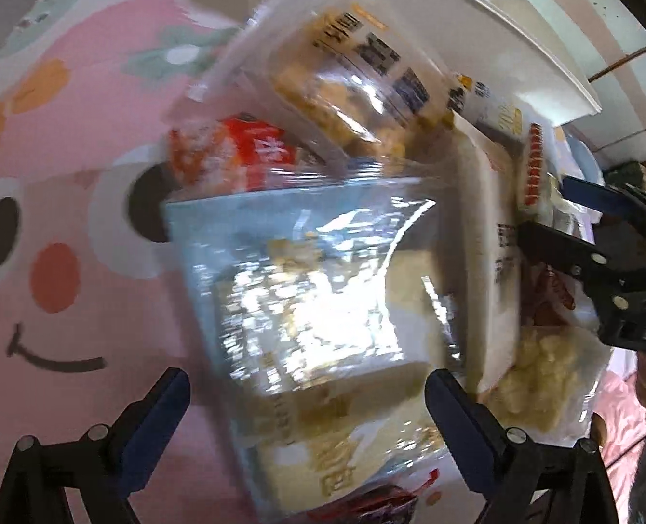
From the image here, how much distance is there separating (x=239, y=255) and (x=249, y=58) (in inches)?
3.06

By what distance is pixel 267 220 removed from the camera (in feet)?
0.32

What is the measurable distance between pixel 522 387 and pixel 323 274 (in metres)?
0.13

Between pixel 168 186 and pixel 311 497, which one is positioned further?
pixel 168 186

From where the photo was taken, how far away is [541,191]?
0.12 meters

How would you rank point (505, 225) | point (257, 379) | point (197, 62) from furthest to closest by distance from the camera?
point (197, 62) > point (505, 225) > point (257, 379)

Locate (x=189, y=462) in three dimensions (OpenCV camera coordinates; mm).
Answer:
(-59, 90, 101)

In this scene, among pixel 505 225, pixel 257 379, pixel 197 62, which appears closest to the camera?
pixel 257 379

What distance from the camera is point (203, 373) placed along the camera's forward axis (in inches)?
4.40

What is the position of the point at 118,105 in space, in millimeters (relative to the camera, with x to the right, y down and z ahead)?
(-109, -91, 118)

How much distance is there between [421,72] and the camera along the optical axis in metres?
0.11

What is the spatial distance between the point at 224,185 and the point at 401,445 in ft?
0.41

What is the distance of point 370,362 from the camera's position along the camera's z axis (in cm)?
10.1

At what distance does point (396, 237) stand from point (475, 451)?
81 millimetres

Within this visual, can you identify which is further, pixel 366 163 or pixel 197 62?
pixel 197 62

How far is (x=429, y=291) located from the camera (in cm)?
11.2

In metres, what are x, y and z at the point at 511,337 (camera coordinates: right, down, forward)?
(0.090, 0.033, 0.117)

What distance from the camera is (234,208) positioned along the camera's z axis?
9.6 cm

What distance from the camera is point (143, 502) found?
8.8cm

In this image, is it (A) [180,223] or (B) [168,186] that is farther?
(B) [168,186]

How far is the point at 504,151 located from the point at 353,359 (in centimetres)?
12.8

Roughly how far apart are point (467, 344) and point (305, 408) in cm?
7.1

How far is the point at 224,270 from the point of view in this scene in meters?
0.09
